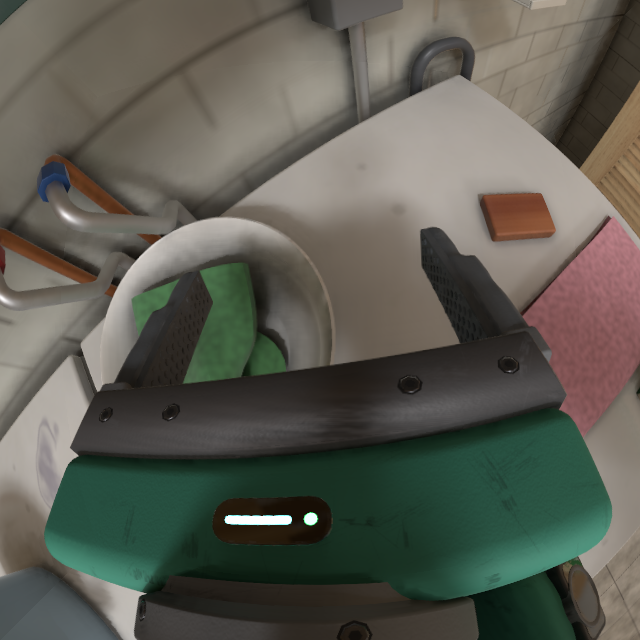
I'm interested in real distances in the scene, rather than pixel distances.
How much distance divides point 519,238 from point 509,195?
4.3 cm

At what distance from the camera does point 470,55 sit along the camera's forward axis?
0.999ft

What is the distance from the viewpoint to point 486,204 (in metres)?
0.266

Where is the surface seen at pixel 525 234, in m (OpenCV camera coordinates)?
(0.189, -0.079, 0.256)

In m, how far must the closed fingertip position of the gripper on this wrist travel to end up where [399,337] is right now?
0.142

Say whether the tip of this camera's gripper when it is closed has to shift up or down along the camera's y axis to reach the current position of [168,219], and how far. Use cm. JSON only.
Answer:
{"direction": "up", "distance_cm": 5.3}

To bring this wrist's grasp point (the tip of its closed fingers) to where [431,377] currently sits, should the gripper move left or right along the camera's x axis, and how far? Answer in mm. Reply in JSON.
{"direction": "right", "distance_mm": 26}

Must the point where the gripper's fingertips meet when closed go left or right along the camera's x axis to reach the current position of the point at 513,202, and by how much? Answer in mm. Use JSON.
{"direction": "right", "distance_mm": 188}

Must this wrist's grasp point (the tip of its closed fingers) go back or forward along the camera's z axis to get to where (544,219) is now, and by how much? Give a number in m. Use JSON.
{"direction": "forward", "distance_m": 0.102}

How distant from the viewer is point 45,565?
260mm

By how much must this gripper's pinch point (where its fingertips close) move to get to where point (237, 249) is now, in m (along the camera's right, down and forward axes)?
(-0.063, -0.033, 0.110)

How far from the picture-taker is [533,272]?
0.852ft

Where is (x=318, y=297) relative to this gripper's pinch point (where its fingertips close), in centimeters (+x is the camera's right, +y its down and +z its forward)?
(0.4, 1.0, 6.8)

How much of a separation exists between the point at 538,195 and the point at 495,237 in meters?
0.074

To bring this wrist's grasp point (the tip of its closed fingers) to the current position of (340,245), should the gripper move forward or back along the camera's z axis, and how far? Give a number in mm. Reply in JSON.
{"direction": "forward", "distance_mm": 143}

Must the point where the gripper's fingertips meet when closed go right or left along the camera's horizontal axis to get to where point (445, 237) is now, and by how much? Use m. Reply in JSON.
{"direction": "right", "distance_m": 0.057}

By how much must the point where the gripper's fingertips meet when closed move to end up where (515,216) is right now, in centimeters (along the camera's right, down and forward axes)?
(18.6, -7.1, 10.7)

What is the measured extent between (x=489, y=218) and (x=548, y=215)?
0.066 meters

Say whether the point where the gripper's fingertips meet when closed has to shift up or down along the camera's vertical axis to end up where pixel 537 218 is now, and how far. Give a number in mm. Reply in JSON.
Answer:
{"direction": "up", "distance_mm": 71}

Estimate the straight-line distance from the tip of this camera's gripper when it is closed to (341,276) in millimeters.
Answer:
139
